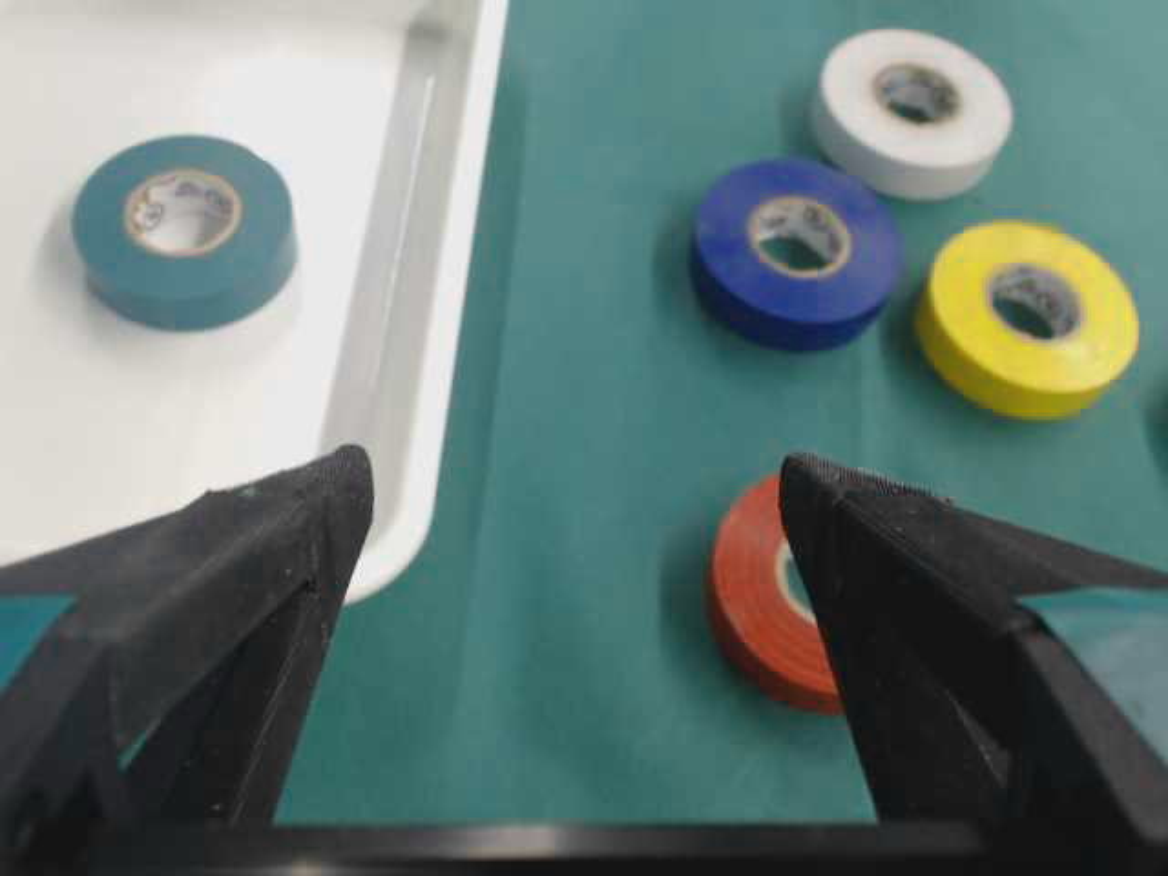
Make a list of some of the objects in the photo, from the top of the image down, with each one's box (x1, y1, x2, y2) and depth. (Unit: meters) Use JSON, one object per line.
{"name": "white plastic tray", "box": [0, 0, 506, 600], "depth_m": 0.442}
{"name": "white tape roll", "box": [812, 29, 1013, 201], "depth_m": 0.473}
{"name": "blue tape roll", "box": [73, 137, 296, 330], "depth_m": 0.397}
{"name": "blue tape roll", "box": [692, 159, 902, 350], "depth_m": 0.395}
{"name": "yellow tape roll", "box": [916, 221, 1139, 420], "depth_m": 0.423}
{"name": "red tape roll", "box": [708, 476, 841, 714], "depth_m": 0.333}

